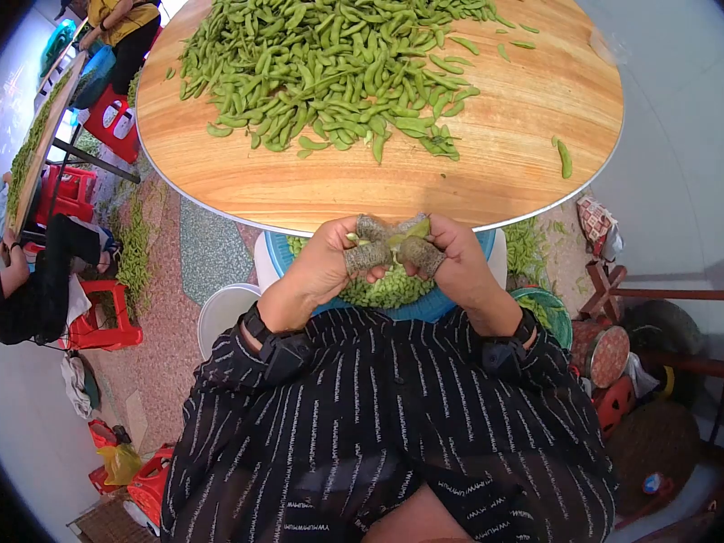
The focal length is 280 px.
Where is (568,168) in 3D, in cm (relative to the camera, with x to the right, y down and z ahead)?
(28.5, -14.0, 28.6)

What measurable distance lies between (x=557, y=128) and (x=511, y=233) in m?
0.78

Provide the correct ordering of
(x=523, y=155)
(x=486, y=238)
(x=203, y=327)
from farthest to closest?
1. (x=203, y=327)
2. (x=486, y=238)
3. (x=523, y=155)

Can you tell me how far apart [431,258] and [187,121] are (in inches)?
17.15

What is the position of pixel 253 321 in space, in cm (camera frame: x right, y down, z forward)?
(-11.5, 5.4, 27.6)

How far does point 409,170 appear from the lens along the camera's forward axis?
31.3 cm

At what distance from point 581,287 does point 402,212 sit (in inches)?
46.65

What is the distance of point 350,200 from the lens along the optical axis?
31.7cm

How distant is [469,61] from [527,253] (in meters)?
0.90

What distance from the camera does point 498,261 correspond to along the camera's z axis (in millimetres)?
511

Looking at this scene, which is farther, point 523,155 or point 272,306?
point 523,155

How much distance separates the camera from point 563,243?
1011 mm

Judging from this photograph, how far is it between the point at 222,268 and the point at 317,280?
1.02 m

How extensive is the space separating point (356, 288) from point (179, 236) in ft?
3.55

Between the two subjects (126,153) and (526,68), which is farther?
(126,153)

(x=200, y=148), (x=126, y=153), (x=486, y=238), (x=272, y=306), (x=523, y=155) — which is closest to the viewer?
(x=272, y=306)

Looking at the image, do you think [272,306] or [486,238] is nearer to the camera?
[272,306]

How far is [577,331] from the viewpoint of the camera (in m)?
0.87

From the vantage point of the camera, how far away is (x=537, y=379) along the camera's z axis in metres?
0.26

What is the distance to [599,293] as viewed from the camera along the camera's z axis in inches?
35.99

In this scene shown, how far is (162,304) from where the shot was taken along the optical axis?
3.757ft

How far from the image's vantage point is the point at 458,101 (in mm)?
307

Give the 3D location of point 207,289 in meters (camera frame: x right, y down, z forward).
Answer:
(-0.699, 0.085, 1.118)
